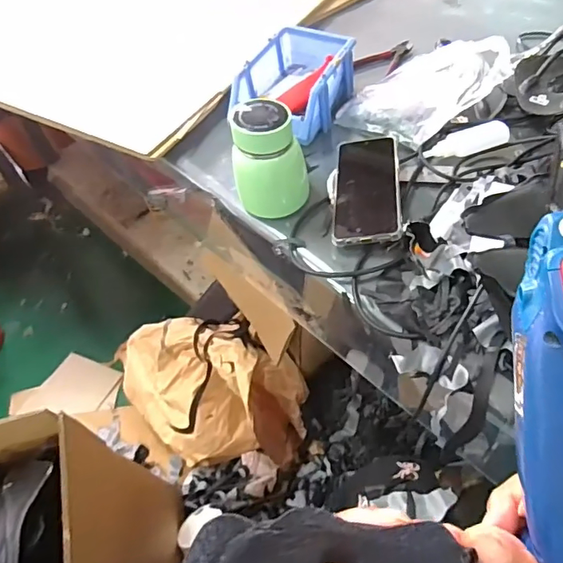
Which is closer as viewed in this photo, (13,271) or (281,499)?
(281,499)

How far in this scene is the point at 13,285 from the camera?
1683mm

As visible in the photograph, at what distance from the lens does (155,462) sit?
131.5cm

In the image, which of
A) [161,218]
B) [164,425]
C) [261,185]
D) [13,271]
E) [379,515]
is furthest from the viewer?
[13,271]

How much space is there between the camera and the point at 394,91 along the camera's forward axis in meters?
0.608

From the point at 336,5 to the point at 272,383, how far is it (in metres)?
0.772

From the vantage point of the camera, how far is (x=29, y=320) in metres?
1.631

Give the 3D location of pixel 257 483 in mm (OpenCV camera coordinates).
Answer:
(-34, 416, 1097)

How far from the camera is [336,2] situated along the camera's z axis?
857 mm

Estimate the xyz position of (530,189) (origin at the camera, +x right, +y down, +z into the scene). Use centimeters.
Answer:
(24.9, -9.2, 44.3)

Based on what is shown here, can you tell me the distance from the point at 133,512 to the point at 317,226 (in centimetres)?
65.3

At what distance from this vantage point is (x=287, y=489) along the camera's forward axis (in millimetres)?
1093

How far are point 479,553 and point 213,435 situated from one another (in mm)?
1045

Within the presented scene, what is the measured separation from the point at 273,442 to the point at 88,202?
1.059m

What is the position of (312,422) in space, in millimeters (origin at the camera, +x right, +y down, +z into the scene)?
(79, 295, 1083)

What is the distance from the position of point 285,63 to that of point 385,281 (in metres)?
0.416

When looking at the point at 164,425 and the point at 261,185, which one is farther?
the point at 164,425

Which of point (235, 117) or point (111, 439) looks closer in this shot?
point (235, 117)

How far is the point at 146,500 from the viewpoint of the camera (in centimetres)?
101.2

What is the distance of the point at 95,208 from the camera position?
1.648m

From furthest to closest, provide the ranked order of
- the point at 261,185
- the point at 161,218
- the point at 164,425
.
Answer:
the point at 161,218
the point at 164,425
the point at 261,185

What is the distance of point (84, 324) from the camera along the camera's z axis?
1.620 meters

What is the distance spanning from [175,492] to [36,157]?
4.279 feet
